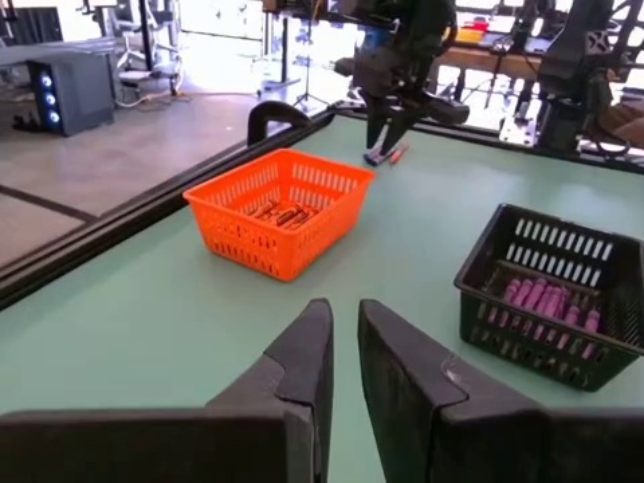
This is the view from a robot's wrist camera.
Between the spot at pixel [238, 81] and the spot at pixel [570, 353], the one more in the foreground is the spot at pixel [570, 353].
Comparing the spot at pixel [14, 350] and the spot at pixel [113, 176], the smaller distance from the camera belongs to the spot at pixel [14, 350].
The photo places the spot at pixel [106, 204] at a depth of 2.0 m.
